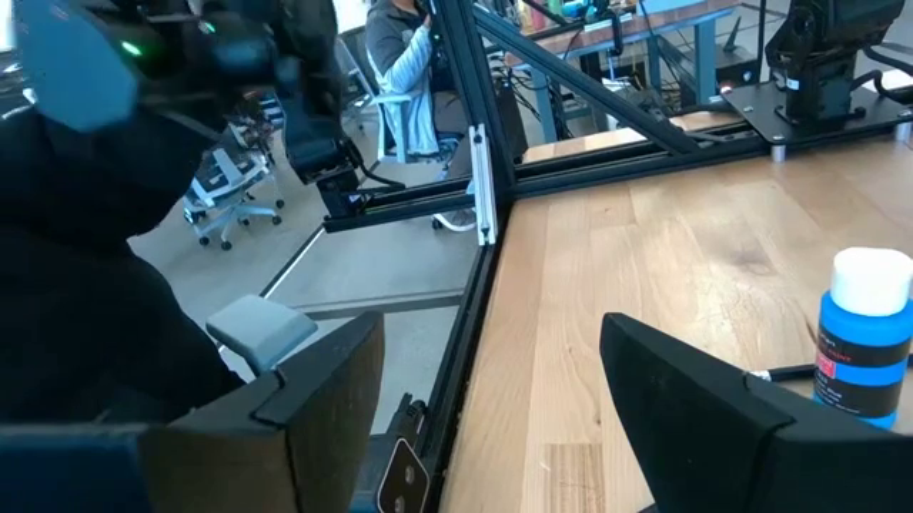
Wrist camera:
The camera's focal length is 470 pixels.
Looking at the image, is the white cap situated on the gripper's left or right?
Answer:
Right.
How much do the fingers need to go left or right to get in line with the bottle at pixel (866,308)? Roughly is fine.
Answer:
Right by 7 inches.
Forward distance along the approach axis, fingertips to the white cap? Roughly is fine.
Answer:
4 inches.
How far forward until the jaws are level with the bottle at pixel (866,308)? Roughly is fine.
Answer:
4 inches.
